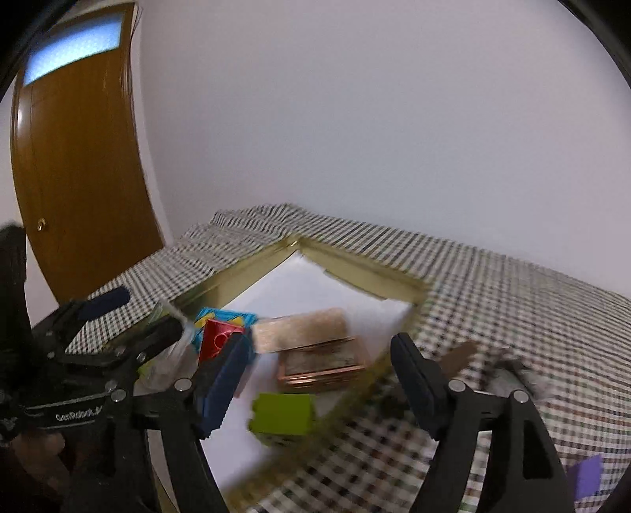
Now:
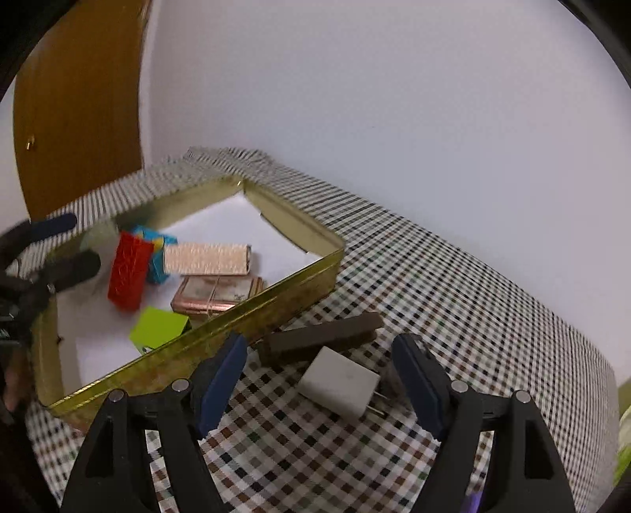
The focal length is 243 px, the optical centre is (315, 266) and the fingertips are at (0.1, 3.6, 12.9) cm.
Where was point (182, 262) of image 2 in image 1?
[277, 339]
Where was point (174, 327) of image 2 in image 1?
[302, 409]
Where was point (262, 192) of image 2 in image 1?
[321, 249]
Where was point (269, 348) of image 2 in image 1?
[395, 401]
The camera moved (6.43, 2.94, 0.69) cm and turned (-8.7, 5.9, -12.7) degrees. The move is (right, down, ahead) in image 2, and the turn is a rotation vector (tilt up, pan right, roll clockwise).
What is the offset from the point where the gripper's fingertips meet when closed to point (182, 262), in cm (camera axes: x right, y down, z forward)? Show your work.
In image 1: (277, 339)
Lens distortion: too large to triangulate
Estimated depth ~ 22.8 cm
Right of the camera ~ -14.0 cm
Down from the camera ~ -0.5 cm
From the fingertips = (right, down, depth) - fingertips = (-14.0, -0.5, 22.8) - (0.1, 3.6, 12.9) = (-14.1, -4.1, 9.9) cm
Between the fingers? no
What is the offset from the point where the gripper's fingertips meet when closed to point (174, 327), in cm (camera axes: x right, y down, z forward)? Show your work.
In image 1: (302, 409)
Lens distortion: too large to triangulate
Estimated depth ~ 17.9 cm
Right of the camera ~ -12.1 cm
Down from the camera ~ 5.2 cm
From the fingertips = (right, down, depth) - fingertips = (-12.1, 5.2, 17.9) - (0.1, 3.6, 12.9) = (-12.2, 1.6, 5.0) cm
Between the fingers? no
